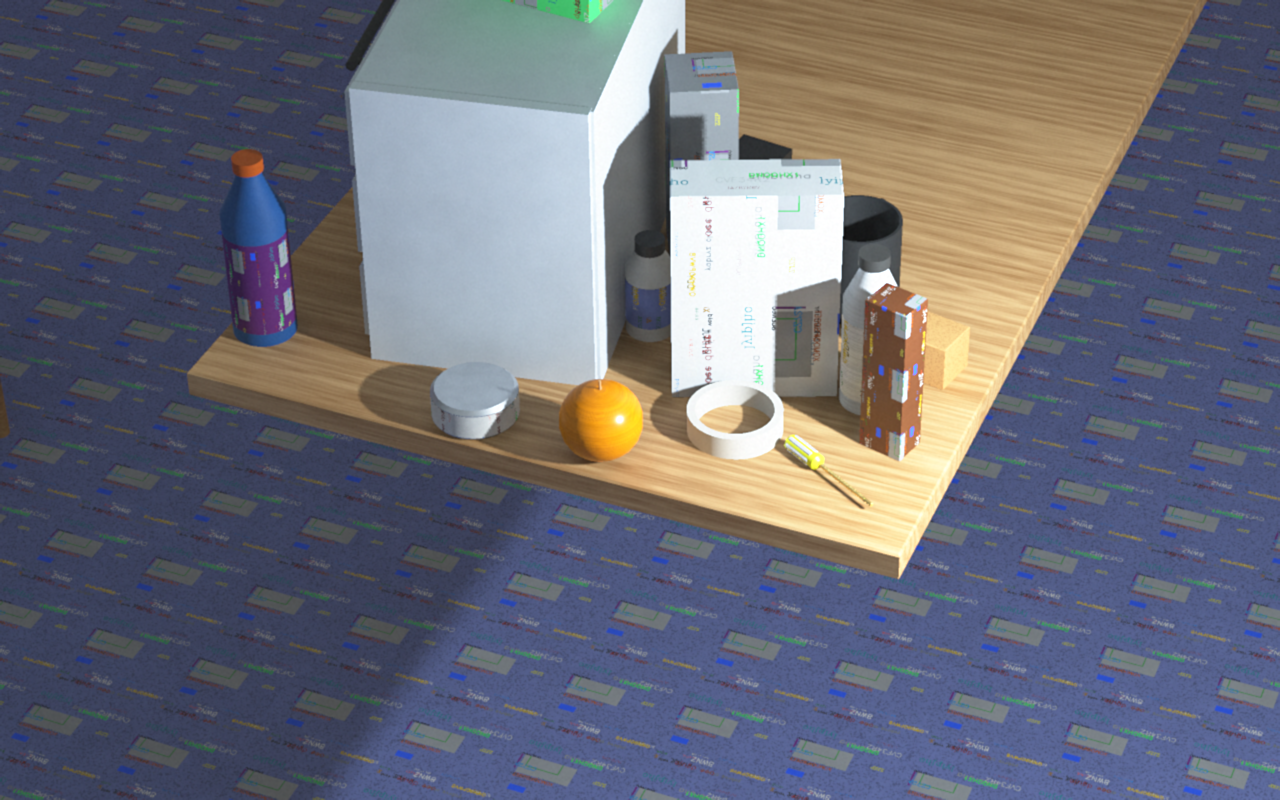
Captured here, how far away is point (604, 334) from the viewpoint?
2912 mm

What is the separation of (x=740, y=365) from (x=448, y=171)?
339 millimetres

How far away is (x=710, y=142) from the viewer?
298.6cm

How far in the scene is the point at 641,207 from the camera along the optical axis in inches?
118.69

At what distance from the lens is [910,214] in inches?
124.05

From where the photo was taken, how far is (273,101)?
5.08m

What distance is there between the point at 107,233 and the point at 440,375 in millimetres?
2020

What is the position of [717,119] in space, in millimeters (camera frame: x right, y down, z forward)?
(77, -278, 2970)

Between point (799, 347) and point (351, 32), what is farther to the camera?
point (351, 32)

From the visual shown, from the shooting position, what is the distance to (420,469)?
4.30 meters

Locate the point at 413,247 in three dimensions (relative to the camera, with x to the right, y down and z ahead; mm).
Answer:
(-216, -146, 2868)

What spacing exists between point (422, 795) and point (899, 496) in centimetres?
119.3

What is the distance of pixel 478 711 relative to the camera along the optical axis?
12.793 ft

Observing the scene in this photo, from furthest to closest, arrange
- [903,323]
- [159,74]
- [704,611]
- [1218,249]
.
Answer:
[159,74] → [1218,249] → [704,611] → [903,323]

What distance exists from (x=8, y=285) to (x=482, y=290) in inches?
77.67

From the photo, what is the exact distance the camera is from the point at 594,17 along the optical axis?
112.81 inches

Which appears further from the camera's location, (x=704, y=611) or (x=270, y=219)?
(x=704, y=611)
